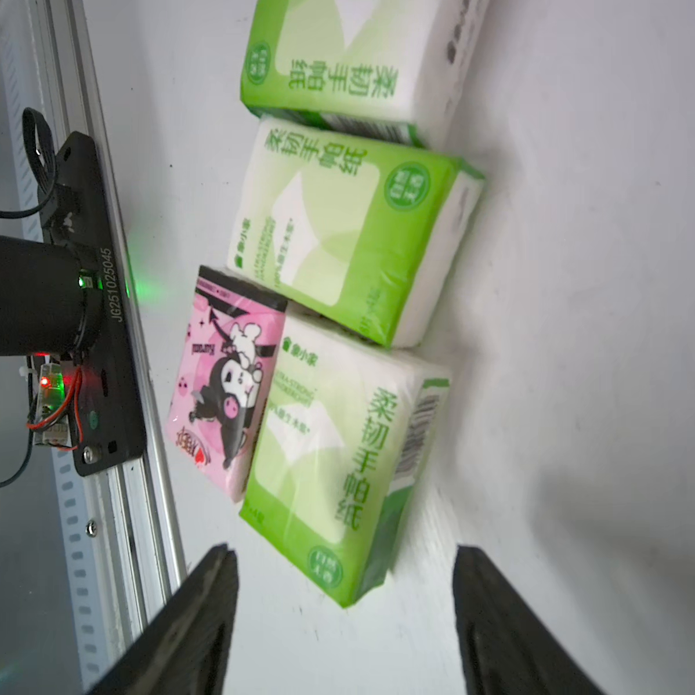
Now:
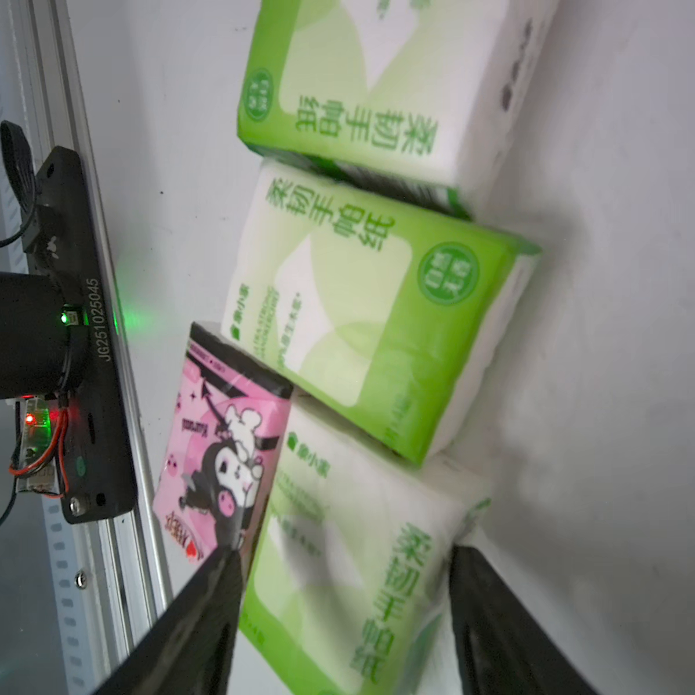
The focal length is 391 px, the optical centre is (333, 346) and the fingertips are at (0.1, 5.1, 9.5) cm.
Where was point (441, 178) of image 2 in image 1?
[402, 116]
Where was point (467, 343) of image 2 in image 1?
[423, 239]
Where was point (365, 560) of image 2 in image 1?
[345, 426]
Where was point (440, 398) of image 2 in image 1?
[403, 286]
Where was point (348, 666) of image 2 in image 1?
[333, 518]
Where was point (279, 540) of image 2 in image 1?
[276, 428]
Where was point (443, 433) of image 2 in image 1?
[408, 321]
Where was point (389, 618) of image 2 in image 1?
[365, 470]
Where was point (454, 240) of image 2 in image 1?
[412, 160]
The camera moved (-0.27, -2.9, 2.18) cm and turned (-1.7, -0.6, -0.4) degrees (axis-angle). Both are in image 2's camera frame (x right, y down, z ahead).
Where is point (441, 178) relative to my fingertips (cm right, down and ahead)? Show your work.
In image 1: (402, 116)
Lens distortion: small, but non-square pixels can throw off triangulation
Depth ≈ 8.3 cm
Right of the camera ≈ 2.3 cm
Down from the camera ≈ -3.3 cm
Offset = (right, down, depth) - fingertips = (2.3, -3.3, 8.3) - (0.1, 5.1, 9.5) = (2.2, -8.4, -1.2) cm
Between the fingers? no
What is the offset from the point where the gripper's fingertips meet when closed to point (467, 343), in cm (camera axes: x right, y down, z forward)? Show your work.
In image 1: (423, 239)
Lens distortion: small
With the camera's turn undone = (423, 239) rotated by (1.7, 0.6, 0.4) degrees = (429, 227)
Parallax in y = 227 - 343 = -116 px
Pixels from centre = 227 - 346 = -119 px
Depth = (focal length × move down - pixels from centre × move ahead) / parallax = (391 × (-2.9) - (-119) × 2.18) / (-116) = (-1133.9 - (-259.42)) / (-116) = -874.48 / (-116) = 7.5 cm
Right of the camera = (x - centre x) × depth / focal length = (467 - 333) × 7.5 / 391 = 2.6 cm
Down from the camera = (y - centre y) × depth / focal length = (343 - 346) × 7.5 / 391 = -0.1 cm
Offset = (right, down, depth) - fingertips = (2.6, -0.1, 7.5) - (0.1, 5.1, 9.5) = (2.5, -5.2, -2.0) cm
Between the fingers? no
